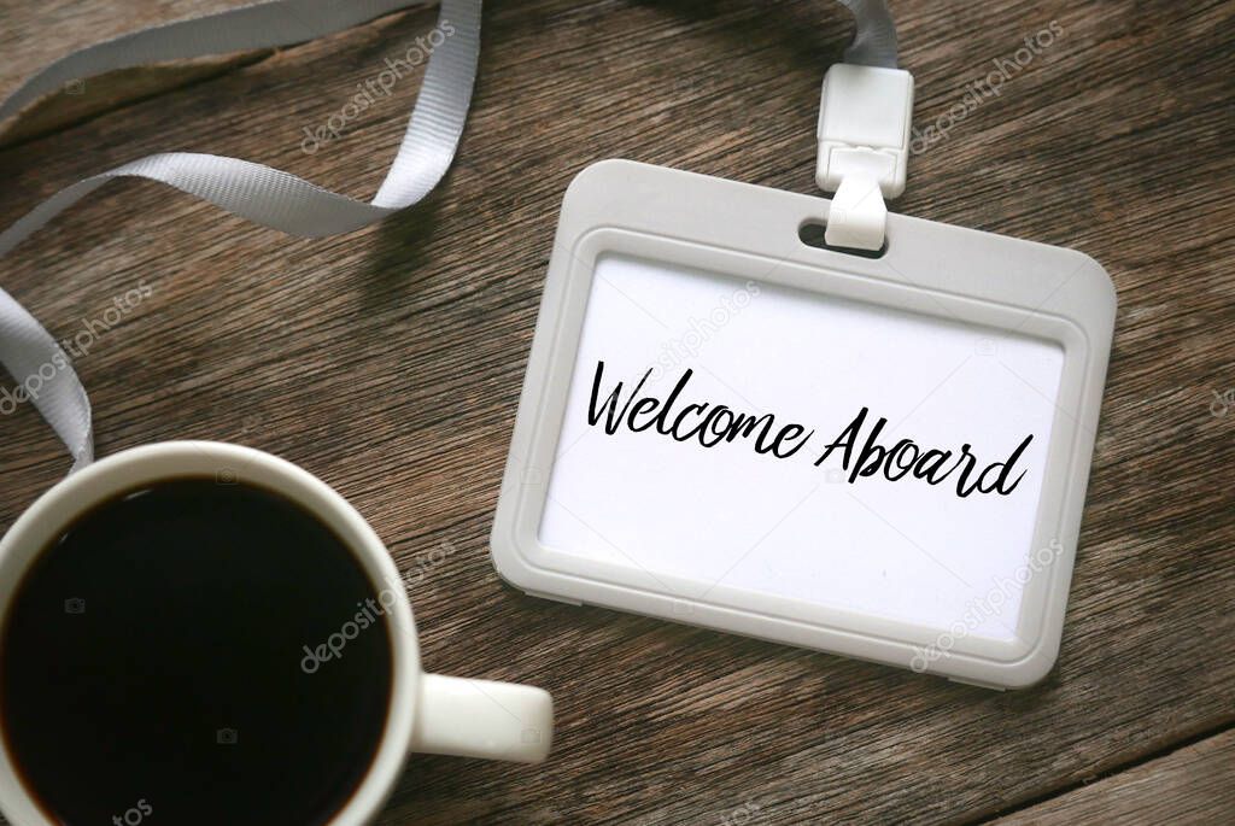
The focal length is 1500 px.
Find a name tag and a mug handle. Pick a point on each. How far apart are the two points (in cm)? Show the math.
Name tag: at (808, 427), depth ≈ 30.0 cm
Mug handle: at (483, 719), depth ≈ 25.4 cm
Gap across the image ≈ 7.8 cm
Depth gap = 30.0 - 25.4 = 4.6 cm
Total distance = √(gap across the image² + depth gap²) = √(7.8² + 4.6²) = 9.1 cm
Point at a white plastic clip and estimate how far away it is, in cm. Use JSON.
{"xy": [862, 150], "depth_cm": 30.7}
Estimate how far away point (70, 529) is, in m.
0.258
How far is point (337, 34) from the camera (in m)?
0.316
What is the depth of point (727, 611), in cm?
29.8
